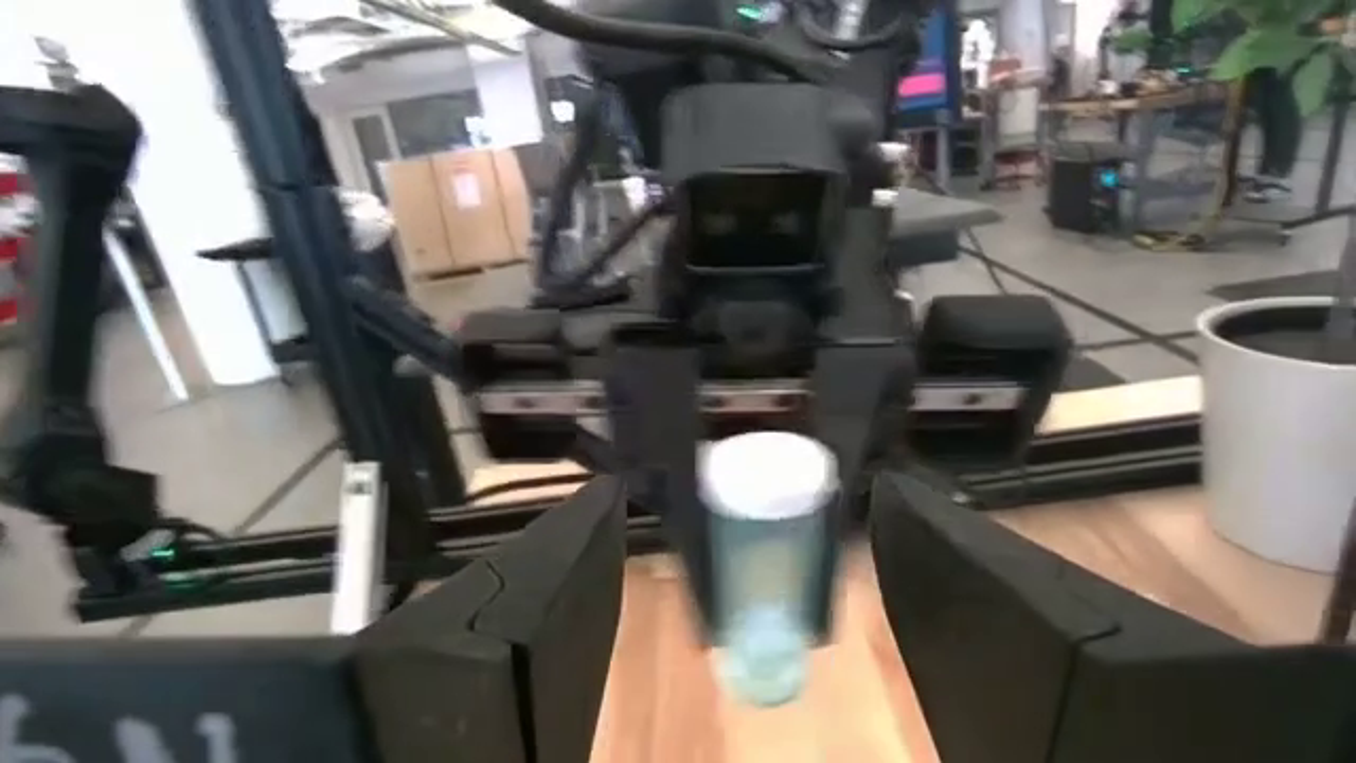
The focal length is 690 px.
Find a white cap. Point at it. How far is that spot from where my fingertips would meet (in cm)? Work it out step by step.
Where the fingertips would meet: at (752, 501), depth ≈ 10.9 cm
White cap: at (765, 469), depth ≈ 14.9 cm
Ahead = object depth - fingertip depth = 14.9 - 10.9 = 4.0 cm
Right of the fingertips ≈ 0.7 cm
Down from the fingertips ≈ 0.0 cm
Straight-line distance = sqrt(ahead^2 + right^2 + down^2) = sqrt(4.0^2 + 0.7^2 + 0.0^2) = 4.1 cm
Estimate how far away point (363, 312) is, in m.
0.461
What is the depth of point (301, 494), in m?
2.531
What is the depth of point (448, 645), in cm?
5.7
